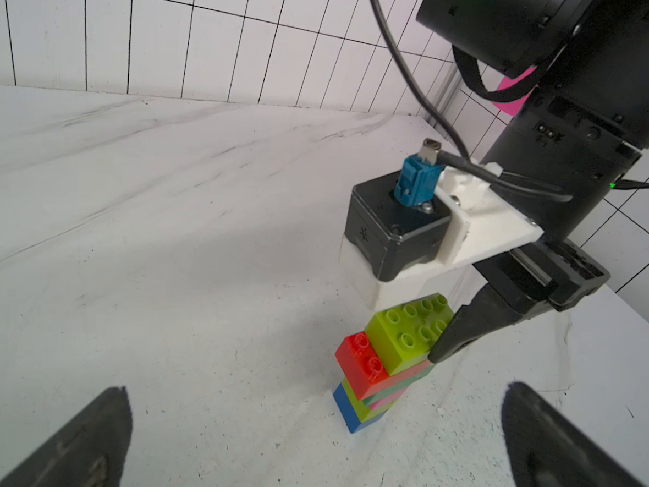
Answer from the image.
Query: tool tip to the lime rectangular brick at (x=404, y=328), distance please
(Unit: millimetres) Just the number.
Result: 153
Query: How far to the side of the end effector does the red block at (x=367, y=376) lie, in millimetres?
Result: right: 37
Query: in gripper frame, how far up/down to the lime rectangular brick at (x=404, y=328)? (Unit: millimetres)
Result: down: 90
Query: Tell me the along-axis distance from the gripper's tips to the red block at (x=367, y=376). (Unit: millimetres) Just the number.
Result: 92
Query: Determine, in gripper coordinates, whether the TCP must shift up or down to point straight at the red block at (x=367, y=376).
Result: down
